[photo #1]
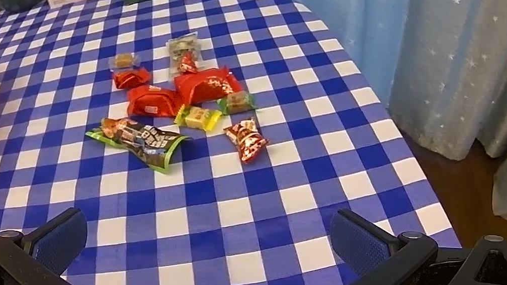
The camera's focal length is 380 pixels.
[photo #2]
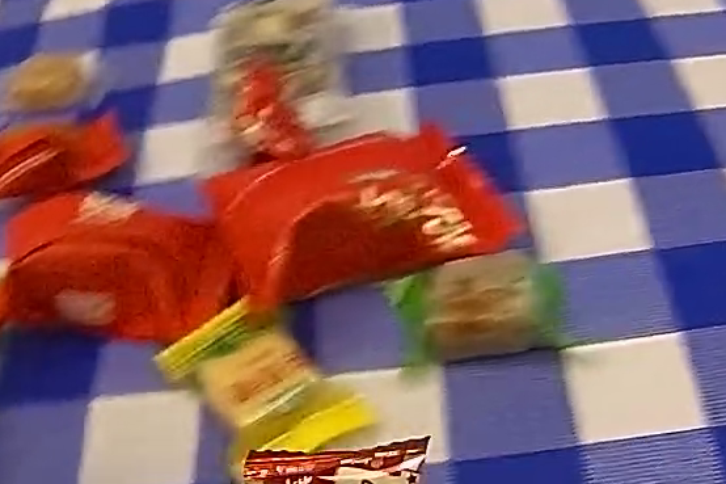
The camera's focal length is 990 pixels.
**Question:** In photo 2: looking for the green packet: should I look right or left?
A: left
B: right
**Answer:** B

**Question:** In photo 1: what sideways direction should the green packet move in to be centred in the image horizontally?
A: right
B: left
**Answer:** A

